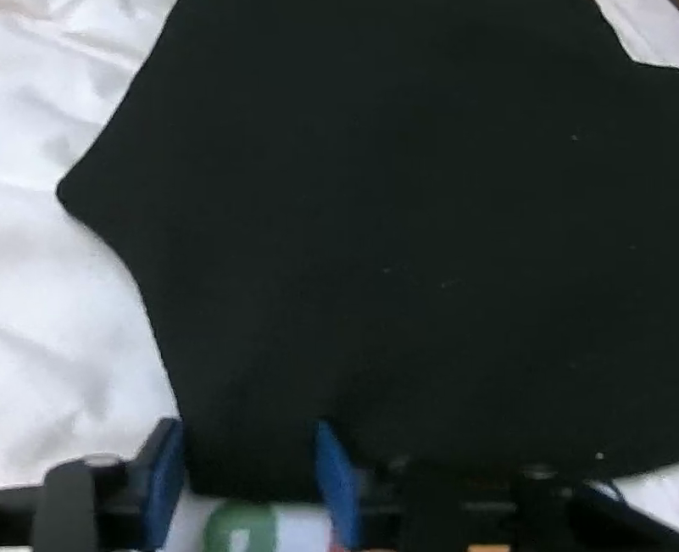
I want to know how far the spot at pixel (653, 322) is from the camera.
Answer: 9.7 in.
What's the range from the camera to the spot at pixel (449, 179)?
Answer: 8.9 in.
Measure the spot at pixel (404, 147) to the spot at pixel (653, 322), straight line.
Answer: 5.3 in.
